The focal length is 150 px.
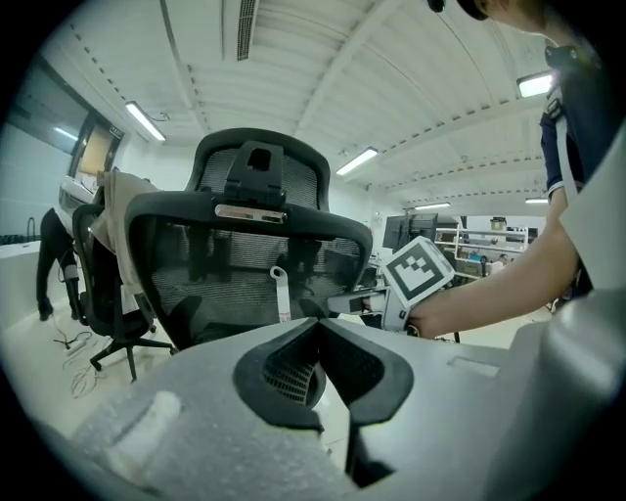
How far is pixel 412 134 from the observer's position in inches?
68.37

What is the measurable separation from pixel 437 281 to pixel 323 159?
10.87 inches

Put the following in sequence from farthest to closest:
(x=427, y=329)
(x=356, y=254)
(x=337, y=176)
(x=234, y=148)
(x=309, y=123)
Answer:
(x=337, y=176) > (x=309, y=123) > (x=356, y=254) > (x=234, y=148) > (x=427, y=329)

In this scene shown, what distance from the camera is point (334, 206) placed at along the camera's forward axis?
371.1cm

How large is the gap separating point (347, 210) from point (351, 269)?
3786mm

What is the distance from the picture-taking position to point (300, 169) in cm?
26.4

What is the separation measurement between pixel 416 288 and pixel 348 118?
2.584 meters

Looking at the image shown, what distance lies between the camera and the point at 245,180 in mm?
156

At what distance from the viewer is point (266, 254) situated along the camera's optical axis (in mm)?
254

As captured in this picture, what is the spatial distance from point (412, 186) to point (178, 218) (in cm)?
451.6

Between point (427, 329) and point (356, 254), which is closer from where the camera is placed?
point (427, 329)

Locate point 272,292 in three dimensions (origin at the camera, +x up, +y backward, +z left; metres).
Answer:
(-0.089, -0.278, 0.082)

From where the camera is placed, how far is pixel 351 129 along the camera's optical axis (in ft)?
6.588

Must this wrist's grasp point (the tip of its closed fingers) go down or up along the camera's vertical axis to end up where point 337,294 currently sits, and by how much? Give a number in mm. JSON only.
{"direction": "down", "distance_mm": 55}

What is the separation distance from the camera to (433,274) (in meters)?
0.143

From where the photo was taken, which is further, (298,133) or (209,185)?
(298,133)

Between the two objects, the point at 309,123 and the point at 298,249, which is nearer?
the point at 298,249

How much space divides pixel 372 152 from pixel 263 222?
2498mm

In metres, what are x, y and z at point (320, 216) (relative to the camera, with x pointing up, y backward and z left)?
(0.048, -0.233, -0.010)

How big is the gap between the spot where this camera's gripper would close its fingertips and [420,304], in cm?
12.9

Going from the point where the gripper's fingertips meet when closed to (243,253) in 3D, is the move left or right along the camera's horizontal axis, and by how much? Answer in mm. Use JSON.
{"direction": "left", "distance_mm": 130}

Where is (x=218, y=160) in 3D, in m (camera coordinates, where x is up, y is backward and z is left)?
(0.154, -0.216, 0.171)

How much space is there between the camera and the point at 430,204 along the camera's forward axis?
3577mm

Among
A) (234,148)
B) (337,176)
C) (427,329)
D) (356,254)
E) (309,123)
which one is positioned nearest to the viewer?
(427,329)

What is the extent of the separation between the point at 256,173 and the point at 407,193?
5.160 meters

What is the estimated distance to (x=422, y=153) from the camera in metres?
2.101

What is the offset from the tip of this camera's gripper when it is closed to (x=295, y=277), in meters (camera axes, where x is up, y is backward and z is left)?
(-0.007, -0.175, 0.043)
